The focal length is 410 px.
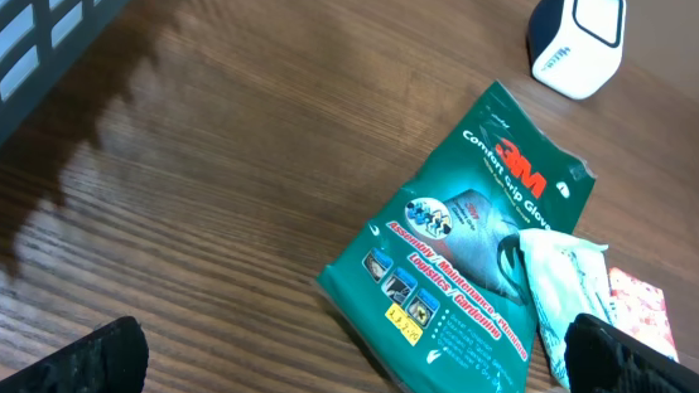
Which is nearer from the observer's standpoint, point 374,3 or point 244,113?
point 244,113

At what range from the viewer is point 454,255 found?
0.819ft

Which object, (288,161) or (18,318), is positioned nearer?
(18,318)

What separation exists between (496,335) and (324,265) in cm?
10.8

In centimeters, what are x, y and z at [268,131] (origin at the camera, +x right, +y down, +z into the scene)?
(-5.5, -4.4, 28.0)

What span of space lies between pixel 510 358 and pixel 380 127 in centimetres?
18.8

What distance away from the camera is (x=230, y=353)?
205mm

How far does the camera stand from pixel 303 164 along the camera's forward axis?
27.9 centimetres

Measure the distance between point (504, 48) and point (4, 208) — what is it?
48.2 cm

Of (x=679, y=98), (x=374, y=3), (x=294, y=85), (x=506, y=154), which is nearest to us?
(x=294, y=85)

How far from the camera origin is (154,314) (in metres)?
0.20

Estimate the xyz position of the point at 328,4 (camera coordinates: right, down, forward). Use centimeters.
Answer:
(-1.9, -17.9, 37.9)

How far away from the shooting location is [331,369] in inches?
8.71

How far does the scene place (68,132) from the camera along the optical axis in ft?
0.74

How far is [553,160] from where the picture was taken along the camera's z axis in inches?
14.79

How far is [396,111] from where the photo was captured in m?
0.34

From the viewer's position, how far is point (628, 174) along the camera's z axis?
45.6 cm

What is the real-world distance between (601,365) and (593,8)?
1.623 feet

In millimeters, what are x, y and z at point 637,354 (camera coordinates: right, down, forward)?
(52, 29, 72)

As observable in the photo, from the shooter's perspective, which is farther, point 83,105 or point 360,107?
point 360,107

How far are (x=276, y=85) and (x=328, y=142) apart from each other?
5.9cm

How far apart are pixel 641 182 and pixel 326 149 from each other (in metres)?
0.39

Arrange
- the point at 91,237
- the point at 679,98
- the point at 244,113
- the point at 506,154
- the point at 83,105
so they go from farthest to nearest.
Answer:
1. the point at 679,98
2. the point at 506,154
3. the point at 244,113
4. the point at 83,105
5. the point at 91,237
